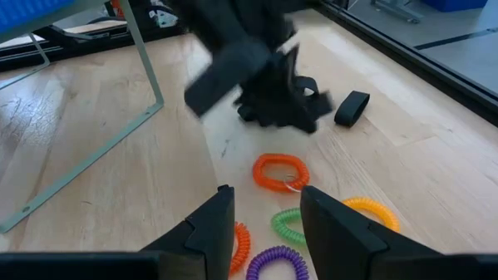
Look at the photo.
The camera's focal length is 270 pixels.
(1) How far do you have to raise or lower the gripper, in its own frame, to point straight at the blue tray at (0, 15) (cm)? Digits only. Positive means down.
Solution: -8.0
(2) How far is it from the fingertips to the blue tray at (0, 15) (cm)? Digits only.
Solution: 22.4
